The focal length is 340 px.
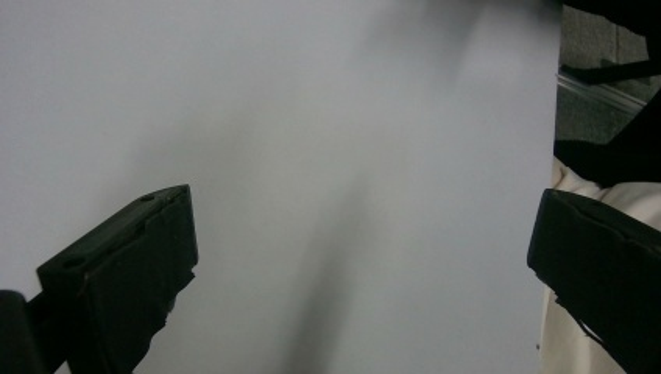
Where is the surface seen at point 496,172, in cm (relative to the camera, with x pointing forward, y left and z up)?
(22.1, -10.9, 1.0)

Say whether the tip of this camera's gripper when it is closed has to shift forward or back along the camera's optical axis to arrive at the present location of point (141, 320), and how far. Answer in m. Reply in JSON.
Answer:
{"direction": "back", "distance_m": 0.046}

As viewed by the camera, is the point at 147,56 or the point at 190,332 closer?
the point at 190,332

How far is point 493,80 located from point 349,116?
120 mm

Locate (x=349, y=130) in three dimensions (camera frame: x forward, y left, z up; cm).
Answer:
(21.1, -1.2, 3.6)

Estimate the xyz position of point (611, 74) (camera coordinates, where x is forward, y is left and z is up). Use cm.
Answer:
(116.7, -97.8, 39.5)

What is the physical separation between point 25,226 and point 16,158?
0.037 meters

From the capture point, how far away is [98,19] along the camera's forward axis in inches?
8.11

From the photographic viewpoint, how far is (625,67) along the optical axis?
1.147m

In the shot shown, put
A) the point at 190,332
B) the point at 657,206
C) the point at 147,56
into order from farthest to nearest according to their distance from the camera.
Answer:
the point at 657,206 > the point at 147,56 > the point at 190,332

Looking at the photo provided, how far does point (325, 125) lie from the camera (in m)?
0.209

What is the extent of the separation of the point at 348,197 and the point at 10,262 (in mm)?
163

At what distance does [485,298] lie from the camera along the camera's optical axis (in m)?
0.188

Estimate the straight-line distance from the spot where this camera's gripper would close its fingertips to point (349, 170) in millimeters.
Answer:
89

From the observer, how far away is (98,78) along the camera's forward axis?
0.630ft

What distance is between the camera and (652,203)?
25.5cm

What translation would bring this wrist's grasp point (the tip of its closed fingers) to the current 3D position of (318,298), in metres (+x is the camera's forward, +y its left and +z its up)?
(0.058, 0.016, -0.049)

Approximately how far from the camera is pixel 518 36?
0.900 feet

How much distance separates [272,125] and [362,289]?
107 mm

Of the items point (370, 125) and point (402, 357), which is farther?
point (370, 125)

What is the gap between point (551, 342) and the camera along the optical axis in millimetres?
215

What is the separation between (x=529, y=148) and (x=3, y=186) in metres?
0.305

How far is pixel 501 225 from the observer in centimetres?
20.7

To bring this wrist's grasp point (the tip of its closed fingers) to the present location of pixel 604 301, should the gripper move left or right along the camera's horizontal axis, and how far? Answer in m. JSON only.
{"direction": "right", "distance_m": 0.047}

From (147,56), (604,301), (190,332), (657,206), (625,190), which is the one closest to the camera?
(604,301)

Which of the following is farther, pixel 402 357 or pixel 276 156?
pixel 276 156

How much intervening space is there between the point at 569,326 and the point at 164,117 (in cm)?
28.2
